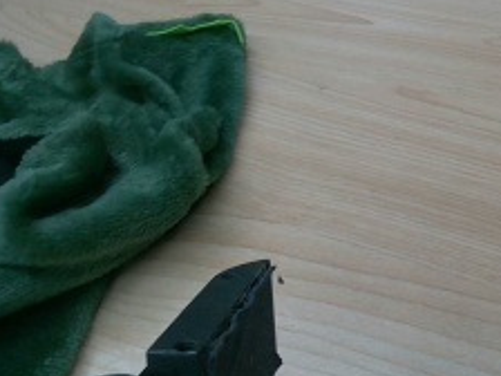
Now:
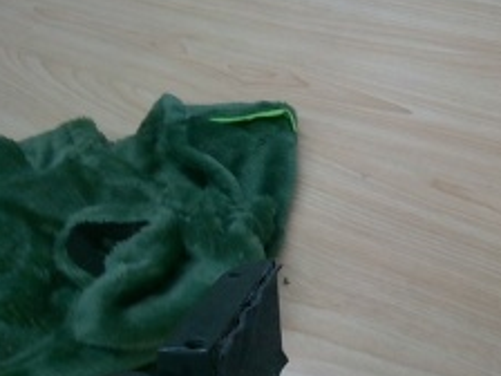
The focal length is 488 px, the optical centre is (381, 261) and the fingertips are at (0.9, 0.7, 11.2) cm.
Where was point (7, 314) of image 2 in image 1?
out of view
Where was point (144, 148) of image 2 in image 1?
[75, 72]
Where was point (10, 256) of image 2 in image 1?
out of view
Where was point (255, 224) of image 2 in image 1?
[190, 128]
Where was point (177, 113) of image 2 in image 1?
[108, 29]
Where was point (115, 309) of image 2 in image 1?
[24, 220]
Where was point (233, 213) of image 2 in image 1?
[168, 121]
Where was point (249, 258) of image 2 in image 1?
[182, 161]
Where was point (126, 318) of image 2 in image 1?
[38, 230]
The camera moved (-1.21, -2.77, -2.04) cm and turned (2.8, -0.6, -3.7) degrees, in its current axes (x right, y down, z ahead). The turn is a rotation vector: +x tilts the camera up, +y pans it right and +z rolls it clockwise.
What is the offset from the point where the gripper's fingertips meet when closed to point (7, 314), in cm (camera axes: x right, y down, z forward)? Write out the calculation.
In image 1: out of view, so can't triangulate
Estimated depth ≈ 17.7 cm
Right of the camera ≈ -13.7 cm
Down from the camera ≈ 2.0 cm
From the fingertips = (right, down, depth) - fingertips = (-13.7, 2.0, 17.7) - (0.9, 0.7, 11.2) = (-14.6, 1.3, 6.5) cm
Between the fingers? no
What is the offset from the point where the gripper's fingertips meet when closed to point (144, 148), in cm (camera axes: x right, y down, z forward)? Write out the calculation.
In image 1: (75, 72)
Lens distortion: small
With the camera's turn undone = (75, 72) rotated by (-2.8, 0.6, 3.7) degrees = (99, 81)
Disparity in y = 81 - 148 = -67 px
Pixels from centre = 81 - 261 = -180 px
Depth = (focal length · move down - pixels from centre · move ahead) / disparity = (488 · (-2.77) - (-180) · (-2.04)) / (-67) = (-1351.76 - 367.2) / (-67) = -1718.96 / (-67) = 25.7 cm
Right of the camera = (x - centre x) · depth / focal length = (144 - 381) · 25.7 / 488 = -12.5 cm
Down from the camera = (y - centre y) · depth / focal length = (148 - 261) · 25.7 / 488 = -6.0 cm
From the fingertips = (right, down, depth) - fingertips = (-12.5, -6.0, 25.7) - (0.9, 0.7, 11.2) = (-13.4, -6.7, 14.5) cm
Between the fingers? no
